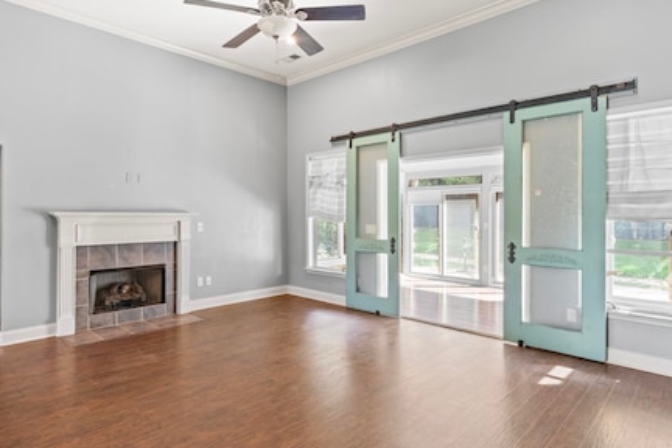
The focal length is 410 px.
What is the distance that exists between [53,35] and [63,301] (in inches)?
125

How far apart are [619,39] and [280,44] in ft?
13.4

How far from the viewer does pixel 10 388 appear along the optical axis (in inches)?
135

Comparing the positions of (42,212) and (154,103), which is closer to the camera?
(42,212)

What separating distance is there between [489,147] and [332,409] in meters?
3.44

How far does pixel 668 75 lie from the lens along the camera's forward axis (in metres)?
3.71

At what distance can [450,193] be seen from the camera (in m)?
10.1

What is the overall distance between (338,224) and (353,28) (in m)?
3.01

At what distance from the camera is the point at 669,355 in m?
3.78

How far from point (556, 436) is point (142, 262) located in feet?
16.4

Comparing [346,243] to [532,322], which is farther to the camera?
[346,243]

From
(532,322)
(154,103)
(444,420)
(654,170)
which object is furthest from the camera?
(154,103)

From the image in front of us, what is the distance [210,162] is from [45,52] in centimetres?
245

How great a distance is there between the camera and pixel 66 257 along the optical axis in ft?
15.9

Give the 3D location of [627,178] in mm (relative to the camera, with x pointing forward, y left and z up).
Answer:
(3925, -2731, 439)

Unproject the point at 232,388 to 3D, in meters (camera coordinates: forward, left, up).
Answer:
(3.49, 0.86, -1.36)

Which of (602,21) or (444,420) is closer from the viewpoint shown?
(444,420)

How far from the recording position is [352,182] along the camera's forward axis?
6339 mm

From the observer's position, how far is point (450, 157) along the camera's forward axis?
17.5 ft

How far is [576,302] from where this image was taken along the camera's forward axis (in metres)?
4.32

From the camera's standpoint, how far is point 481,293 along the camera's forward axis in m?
8.01

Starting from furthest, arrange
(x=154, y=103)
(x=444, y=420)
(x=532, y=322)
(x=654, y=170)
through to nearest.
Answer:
1. (x=154, y=103)
2. (x=532, y=322)
3. (x=654, y=170)
4. (x=444, y=420)

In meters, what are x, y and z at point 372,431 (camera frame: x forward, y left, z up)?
(2.82, -0.24, -1.37)
